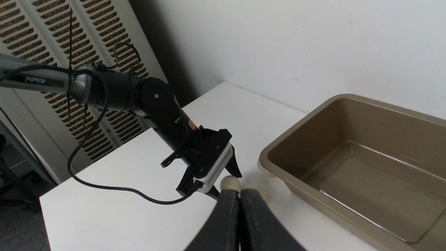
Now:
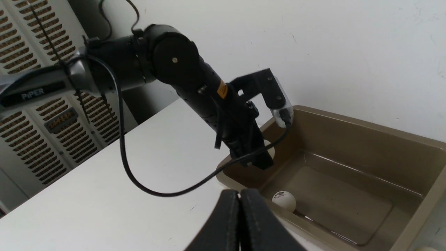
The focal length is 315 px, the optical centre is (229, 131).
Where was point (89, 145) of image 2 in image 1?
[134, 124]
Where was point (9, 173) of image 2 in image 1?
[61, 147]
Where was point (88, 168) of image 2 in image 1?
[134, 146]
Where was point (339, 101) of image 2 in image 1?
[396, 91]
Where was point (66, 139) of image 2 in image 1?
[113, 117]
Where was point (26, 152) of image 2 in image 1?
[77, 128]
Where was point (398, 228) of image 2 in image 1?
out of view
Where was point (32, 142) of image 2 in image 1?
[83, 119]
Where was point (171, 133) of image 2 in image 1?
[214, 117]
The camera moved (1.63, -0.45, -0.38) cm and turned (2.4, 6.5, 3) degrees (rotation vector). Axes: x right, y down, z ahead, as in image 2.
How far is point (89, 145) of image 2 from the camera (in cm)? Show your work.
Same point in image 1: (134, 124)
Lens distortion: small
Corrected for the turn = (134, 124) rotated by (-2.4, -6.5, -3) degrees = (94, 143)
Disparity in x = 94 − 89 = 5 px, too small to triangulate
Depth ≈ 128.3 cm
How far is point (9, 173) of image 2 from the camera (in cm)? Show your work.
Same point in image 1: (61, 147)
Lens distortion: small
Corrected for the turn = (61, 147) rotated by (-2.4, -6.5, -3) degrees = (13, 172)
Disparity in x = 13 − 9 = 4 px, too small to triangulate
Depth ≈ 108.8 cm
